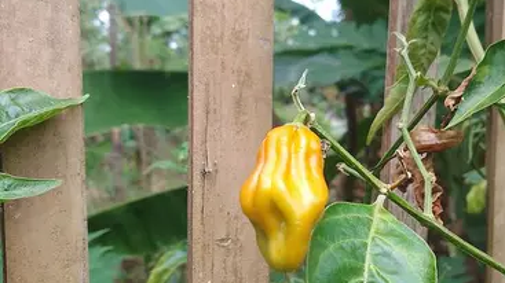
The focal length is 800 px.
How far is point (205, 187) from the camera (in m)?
0.36
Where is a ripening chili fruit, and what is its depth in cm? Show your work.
Pixel: (286, 194)
Edge pixels: (278, 269), (293, 124)
Span in pixels = sqrt((293 - 278)**2 + (269 - 124)**2) = 146 px
True span ~ 4.8 cm
Depth = focal length * true span / span in pixels = 800 * 4.8 / 146 = 26.3 cm
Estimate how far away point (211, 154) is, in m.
0.36
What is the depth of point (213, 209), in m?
0.36
